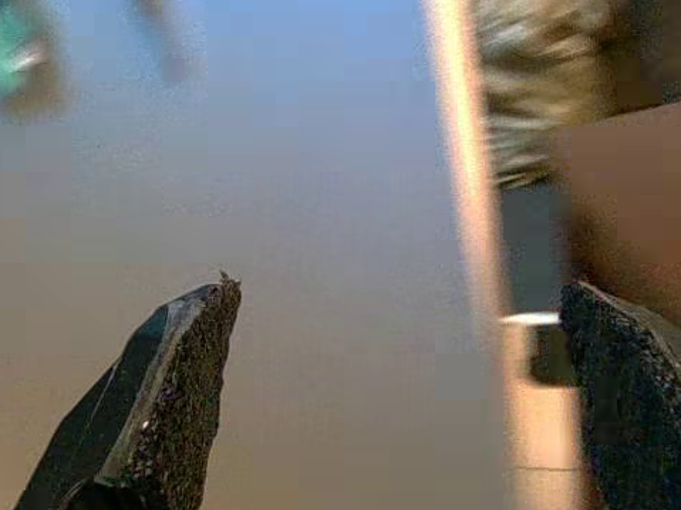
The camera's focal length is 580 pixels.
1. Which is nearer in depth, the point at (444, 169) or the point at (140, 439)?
The point at (140, 439)
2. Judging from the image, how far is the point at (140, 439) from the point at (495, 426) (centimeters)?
34.8 cm
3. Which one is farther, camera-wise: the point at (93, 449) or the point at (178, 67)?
The point at (178, 67)
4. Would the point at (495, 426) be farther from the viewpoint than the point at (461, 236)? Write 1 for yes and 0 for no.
1
